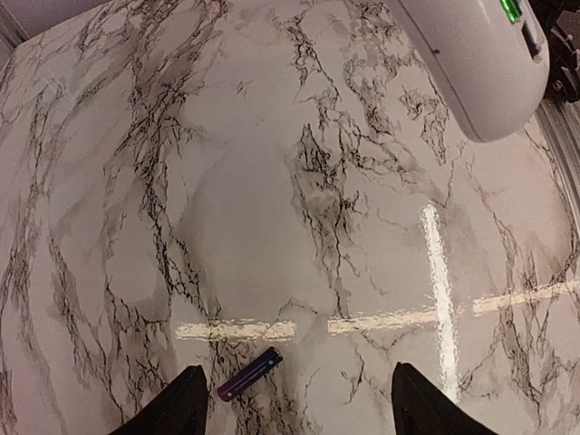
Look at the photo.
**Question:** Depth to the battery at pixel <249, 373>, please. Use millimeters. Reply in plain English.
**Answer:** The camera sees the battery at pixel <249, 373> at a depth of 155 mm.

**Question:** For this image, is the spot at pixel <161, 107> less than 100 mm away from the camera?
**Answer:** nope

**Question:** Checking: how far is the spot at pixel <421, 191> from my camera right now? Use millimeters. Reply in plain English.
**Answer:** The distance from the camera to the spot at pixel <421, 191> is 192 mm.

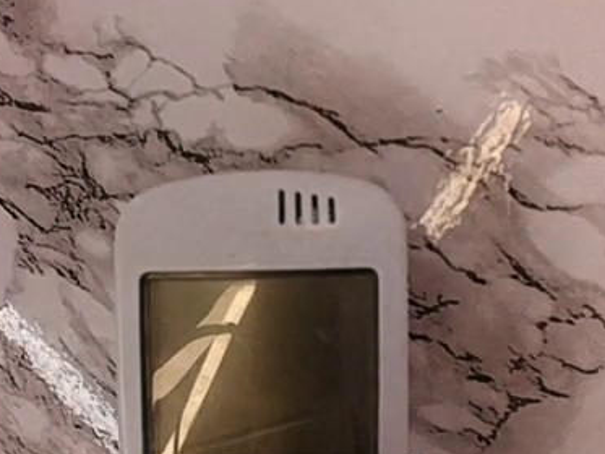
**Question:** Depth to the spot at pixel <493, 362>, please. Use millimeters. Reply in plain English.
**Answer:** The camera sees the spot at pixel <493, 362> at a depth of 116 mm.

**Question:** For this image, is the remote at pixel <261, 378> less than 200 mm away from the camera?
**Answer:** yep

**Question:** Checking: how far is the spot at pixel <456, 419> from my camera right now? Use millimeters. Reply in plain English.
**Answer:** The distance from the camera to the spot at pixel <456, 419> is 116 mm.

